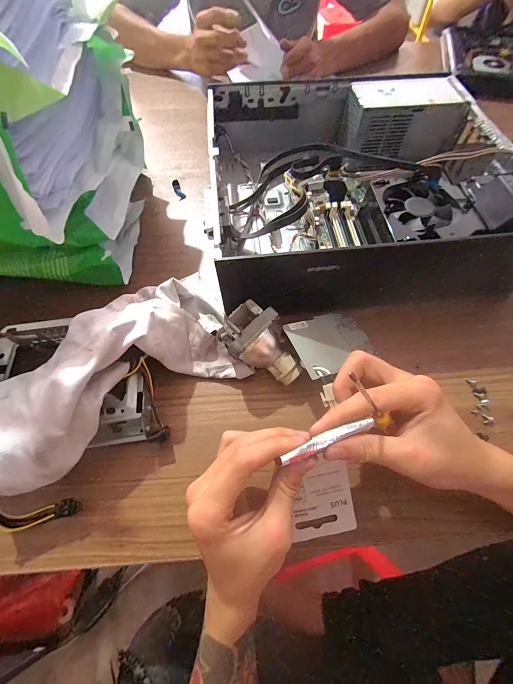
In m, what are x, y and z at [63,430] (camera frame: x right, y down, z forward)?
(-0.156, 0.072, 0.243)

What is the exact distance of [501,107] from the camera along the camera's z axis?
587mm

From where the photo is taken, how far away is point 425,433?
203 mm

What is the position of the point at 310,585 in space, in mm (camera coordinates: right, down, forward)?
(86, 385, 467)

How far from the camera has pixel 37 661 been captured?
0.749 m

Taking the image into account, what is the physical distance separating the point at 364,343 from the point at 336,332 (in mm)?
36

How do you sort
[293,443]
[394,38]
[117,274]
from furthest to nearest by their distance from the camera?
[394,38] → [117,274] → [293,443]

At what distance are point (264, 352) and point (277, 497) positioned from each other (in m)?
0.139

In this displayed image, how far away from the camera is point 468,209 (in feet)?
1.117

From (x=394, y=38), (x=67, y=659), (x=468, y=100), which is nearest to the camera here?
(x=468, y=100)

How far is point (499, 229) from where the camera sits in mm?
327

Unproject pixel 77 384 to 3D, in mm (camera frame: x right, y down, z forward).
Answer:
(-143, 34, 240)

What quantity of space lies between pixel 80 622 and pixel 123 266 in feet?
3.291

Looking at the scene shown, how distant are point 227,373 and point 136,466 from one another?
12.4 cm

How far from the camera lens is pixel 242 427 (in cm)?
30.1

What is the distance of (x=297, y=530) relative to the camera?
0.853ft

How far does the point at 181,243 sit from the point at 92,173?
131 millimetres

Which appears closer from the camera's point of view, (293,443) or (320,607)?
(293,443)

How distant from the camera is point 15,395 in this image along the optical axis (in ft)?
0.804

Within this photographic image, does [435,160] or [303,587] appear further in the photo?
[303,587]

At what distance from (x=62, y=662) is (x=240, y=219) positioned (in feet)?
3.778

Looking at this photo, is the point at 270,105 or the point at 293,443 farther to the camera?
the point at 270,105

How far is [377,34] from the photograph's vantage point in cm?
63.6
